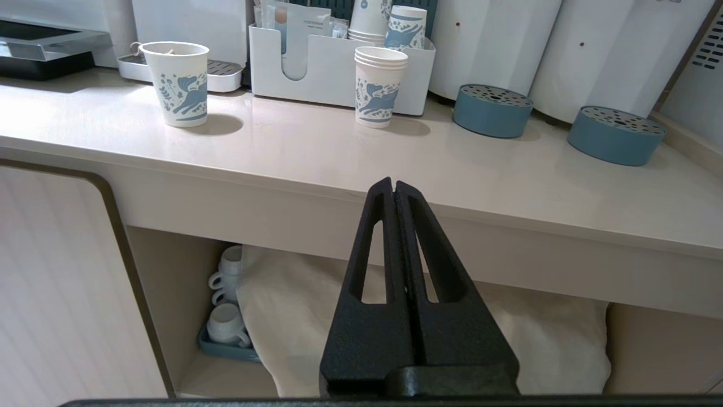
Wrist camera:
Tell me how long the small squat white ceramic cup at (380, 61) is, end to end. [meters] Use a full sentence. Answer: Taking its longest dimension, the small squat white ceramic cup at (380, 61) measures about 0.110m.
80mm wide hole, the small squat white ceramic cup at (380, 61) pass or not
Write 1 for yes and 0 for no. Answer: 1
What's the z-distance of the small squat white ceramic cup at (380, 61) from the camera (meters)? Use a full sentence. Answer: Along the camera's viewing axis, the small squat white ceramic cup at (380, 61) is 0.486m out.
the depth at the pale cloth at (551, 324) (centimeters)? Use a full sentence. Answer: The camera is separated from the pale cloth at (551, 324) by 65.4cm.
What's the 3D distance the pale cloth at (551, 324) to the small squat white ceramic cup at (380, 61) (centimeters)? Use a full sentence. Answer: distance from the pale cloth at (551, 324) to the small squat white ceramic cup at (380, 61) is roughly 53.3cm
